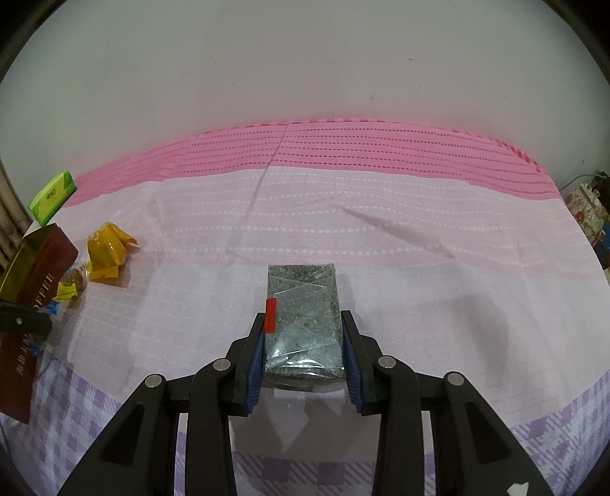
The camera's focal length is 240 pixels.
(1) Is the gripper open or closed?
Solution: Partly open, with its fingers around a block
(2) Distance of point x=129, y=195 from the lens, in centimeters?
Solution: Approximately 24.1 cm.
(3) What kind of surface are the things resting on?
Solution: A pink, white and purple checked cloth
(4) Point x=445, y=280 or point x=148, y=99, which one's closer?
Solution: Point x=445, y=280.
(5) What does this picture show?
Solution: A black two-fingered gripper is at a grey speckled block with a red mark on its side, over a pink, white and purple cloth, with a brown box and some yellow and green wrapped items on the left.
